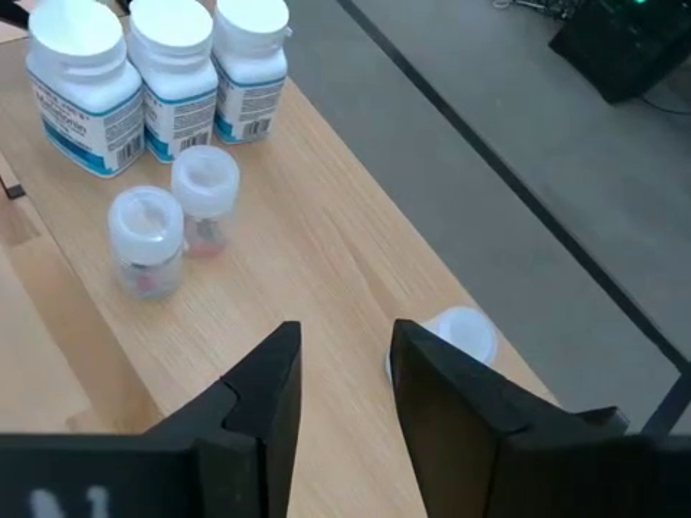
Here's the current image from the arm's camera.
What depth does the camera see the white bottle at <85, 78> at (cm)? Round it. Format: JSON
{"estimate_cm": 21}
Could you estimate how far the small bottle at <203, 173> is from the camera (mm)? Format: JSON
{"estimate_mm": 226}
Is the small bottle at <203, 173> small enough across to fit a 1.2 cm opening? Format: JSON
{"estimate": false}
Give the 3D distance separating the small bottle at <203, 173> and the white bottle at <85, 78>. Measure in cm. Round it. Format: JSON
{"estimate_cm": 7}
